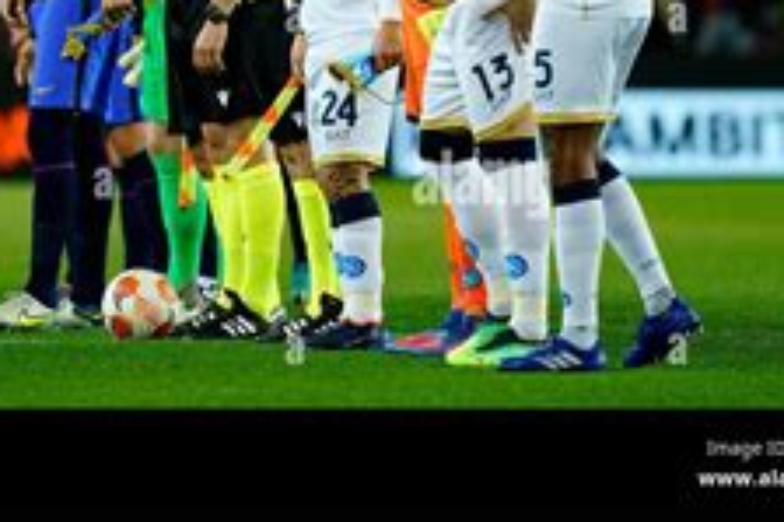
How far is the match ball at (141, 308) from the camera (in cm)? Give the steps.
Edges: (102, 305), (181, 305)
Actual size ≈ 32.2 cm
Size in pixels = 181 - 102 = 79 px
Focal length ≈ 3770 px
Distance from the camera = focal length × actual size / size in pixels = 3770 × 32.2 / 79 = 1536.6 cm
